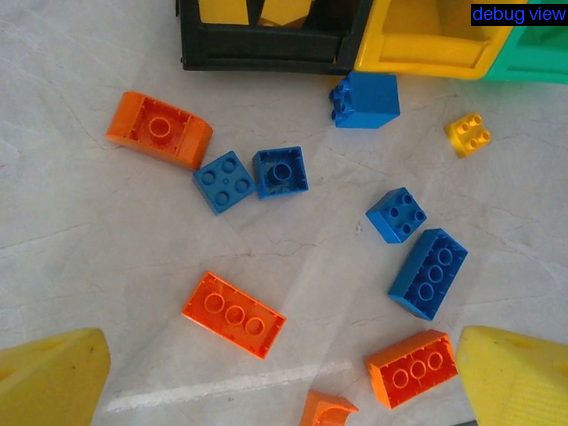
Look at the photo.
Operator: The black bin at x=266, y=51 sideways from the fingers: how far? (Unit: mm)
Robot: left 8mm
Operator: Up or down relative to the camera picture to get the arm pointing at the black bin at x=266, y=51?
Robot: up
